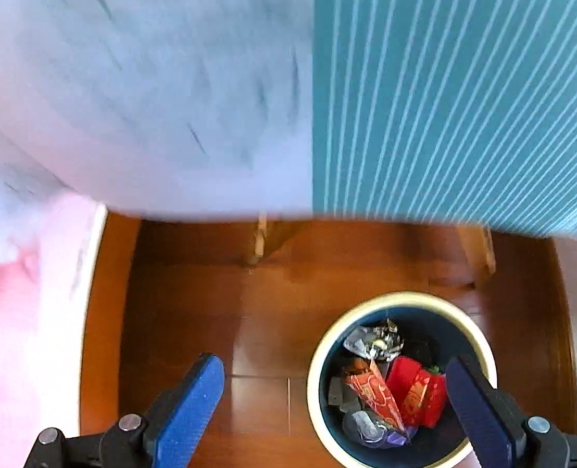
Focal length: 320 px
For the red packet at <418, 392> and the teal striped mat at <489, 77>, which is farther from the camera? red packet
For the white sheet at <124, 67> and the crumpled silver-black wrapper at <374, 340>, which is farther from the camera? crumpled silver-black wrapper
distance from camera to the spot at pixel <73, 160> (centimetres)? 10.8
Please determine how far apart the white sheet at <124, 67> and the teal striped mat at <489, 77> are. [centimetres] 9.4
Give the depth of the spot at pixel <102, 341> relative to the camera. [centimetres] 42.6
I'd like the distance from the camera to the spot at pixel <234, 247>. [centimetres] 70.4
